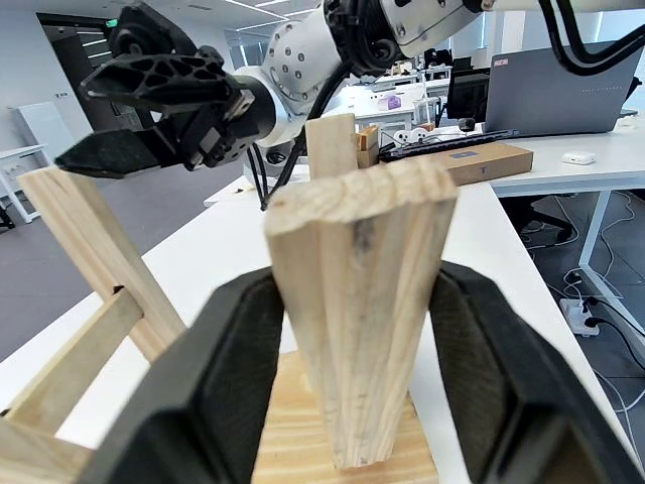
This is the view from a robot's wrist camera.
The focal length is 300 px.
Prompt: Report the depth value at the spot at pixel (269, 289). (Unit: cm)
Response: Close to 8.1 centimetres.

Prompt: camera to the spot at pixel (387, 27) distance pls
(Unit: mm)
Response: The depth is 235 millimetres.

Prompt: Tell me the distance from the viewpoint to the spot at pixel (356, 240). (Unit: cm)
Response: About 6.9 centimetres.

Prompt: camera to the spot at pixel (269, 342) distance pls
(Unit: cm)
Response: Approximately 8.0 centimetres.

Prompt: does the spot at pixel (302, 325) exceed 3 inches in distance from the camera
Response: Yes

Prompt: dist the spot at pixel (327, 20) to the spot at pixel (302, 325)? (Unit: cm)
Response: Best guess: 25.4 centimetres.

